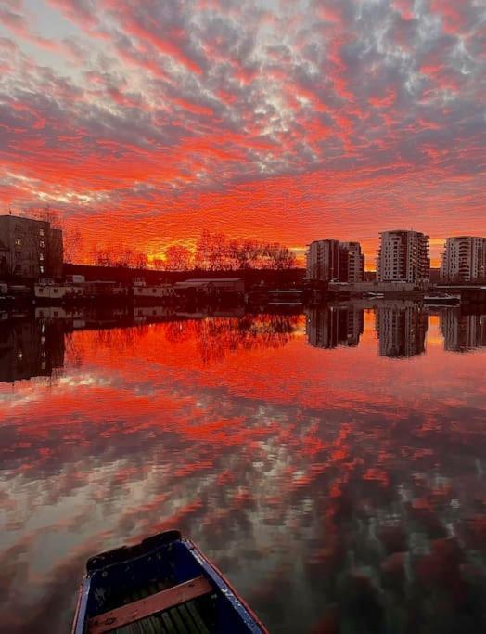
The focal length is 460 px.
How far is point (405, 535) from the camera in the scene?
8.36m

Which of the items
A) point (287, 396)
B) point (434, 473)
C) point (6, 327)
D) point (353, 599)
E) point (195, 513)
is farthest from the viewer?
point (6, 327)

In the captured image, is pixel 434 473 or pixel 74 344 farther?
pixel 74 344

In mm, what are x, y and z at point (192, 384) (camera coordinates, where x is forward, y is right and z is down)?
(21703, -2403, 3219)

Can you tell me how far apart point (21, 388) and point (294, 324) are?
4168 cm

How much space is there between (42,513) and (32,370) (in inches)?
678

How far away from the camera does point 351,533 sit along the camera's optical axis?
8383 millimetres

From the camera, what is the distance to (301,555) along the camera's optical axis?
7.75 m

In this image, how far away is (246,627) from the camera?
470 centimetres

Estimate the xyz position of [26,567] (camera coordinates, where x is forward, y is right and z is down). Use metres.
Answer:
(7.50, -3.56, 4.12)

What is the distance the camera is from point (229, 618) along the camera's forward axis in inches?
196

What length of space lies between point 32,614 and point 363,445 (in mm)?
9247

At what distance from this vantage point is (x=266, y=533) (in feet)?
27.6

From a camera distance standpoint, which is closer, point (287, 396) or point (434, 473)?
point (434, 473)

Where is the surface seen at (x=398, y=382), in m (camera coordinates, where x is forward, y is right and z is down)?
(21.95, 7.47, 3.17)

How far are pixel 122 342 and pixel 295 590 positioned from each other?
32.6 metres

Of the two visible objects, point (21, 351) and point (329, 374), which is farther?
point (21, 351)

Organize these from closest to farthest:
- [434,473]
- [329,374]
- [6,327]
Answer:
[434,473] → [329,374] → [6,327]

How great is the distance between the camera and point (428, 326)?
180 ft

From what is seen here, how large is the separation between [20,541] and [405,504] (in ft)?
24.6

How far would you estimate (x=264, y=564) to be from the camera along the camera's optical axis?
7500mm

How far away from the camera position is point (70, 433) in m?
14.2

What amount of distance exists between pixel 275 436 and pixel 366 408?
488 centimetres
